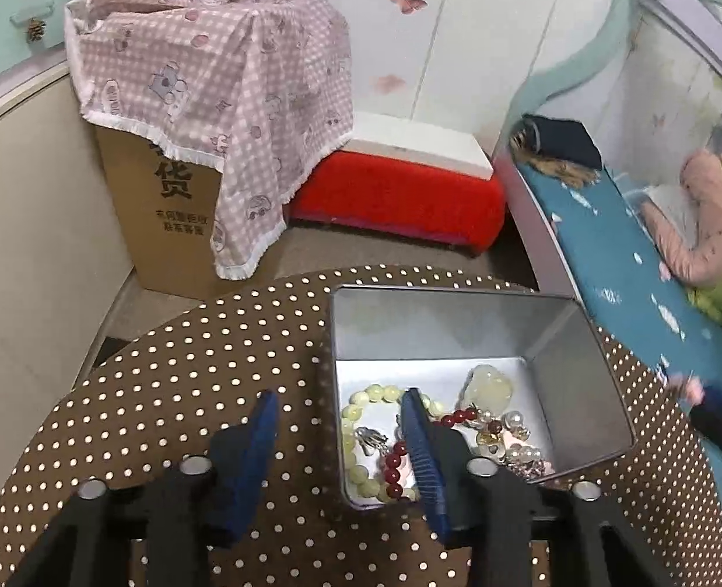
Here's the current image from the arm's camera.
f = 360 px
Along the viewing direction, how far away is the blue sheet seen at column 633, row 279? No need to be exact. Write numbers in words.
Eighty-six centimetres
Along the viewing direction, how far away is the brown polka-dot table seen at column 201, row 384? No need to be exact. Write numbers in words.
Nineteen centimetres
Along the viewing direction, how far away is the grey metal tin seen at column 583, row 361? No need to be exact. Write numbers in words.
Seventeen centimetres
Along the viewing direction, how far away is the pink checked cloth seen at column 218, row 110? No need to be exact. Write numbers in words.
Fifty-eight centimetres
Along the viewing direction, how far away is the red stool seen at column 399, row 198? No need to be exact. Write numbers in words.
One hundred twenty-three centimetres
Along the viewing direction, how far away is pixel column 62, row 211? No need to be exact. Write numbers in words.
Sixty-one centimetres
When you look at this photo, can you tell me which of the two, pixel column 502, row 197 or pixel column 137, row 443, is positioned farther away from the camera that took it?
Pixel column 502, row 197
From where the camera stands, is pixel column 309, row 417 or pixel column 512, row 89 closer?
Pixel column 309, row 417
